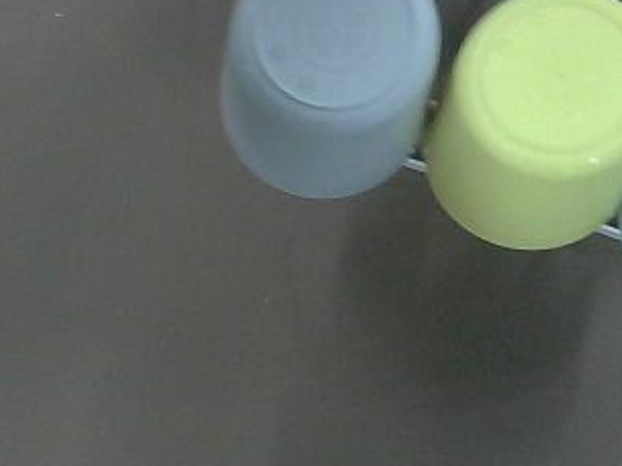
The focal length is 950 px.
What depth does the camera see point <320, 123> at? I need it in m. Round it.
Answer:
0.27 metres.
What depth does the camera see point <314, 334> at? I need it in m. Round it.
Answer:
0.41 metres.
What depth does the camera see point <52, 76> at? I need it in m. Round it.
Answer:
0.41 metres.
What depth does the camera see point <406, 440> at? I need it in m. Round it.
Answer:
0.41 metres.
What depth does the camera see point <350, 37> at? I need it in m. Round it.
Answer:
0.27 metres.
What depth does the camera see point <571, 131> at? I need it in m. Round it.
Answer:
0.28 metres.
